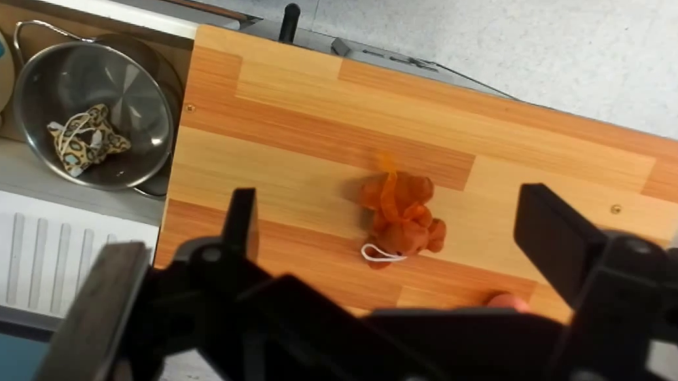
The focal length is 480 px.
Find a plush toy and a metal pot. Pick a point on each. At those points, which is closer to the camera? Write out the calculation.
Plush toy: pixel (404, 233), depth ~ 33.2 cm
Metal pot: pixel (105, 69), depth ~ 44.4 cm
Comparison: 33.2 < 44.4
Closer to the camera: plush toy
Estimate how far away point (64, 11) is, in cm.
41.7
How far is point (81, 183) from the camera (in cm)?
41.6
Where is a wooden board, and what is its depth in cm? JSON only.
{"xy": [297, 113], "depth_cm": 35.7}
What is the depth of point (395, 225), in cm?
33.6
